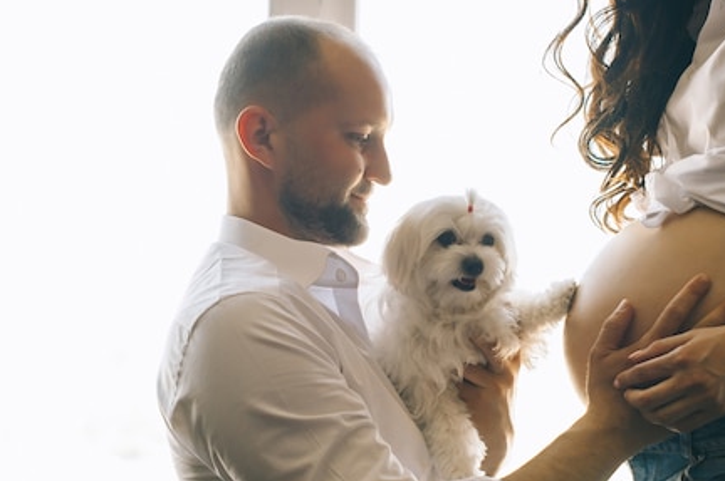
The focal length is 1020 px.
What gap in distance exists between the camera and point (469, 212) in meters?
1.51

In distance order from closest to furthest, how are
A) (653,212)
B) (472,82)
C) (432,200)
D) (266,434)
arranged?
(266,434), (653,212), (432,200), (472,82)

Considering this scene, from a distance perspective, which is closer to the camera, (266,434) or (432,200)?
(266,434)

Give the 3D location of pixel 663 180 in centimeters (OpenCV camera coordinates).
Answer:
(38, -8, 128)

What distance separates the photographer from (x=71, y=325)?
81.1 inches

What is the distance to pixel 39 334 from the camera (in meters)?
2.07

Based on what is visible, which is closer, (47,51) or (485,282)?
(485,282)

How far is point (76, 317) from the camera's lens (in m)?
2.06

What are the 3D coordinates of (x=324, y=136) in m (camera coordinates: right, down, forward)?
(-0.05, -0.14, 1.38)

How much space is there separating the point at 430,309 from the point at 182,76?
816 mm

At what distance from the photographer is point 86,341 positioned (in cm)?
206

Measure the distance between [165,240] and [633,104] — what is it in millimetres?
1003

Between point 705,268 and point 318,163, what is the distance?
0.52 m

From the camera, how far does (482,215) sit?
152 centimetres

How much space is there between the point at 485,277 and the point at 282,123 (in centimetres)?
37

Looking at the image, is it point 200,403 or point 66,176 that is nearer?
point 200,403

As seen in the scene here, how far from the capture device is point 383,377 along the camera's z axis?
4.61ft

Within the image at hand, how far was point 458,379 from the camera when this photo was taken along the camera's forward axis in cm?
150

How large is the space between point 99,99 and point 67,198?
21 centimetres

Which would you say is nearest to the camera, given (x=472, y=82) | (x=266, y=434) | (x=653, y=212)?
(x=266, y=434)

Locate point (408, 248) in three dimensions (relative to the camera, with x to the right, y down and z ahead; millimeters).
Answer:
(68, 12, 1493)

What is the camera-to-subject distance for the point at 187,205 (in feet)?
6.67

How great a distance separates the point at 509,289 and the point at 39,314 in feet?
3.33
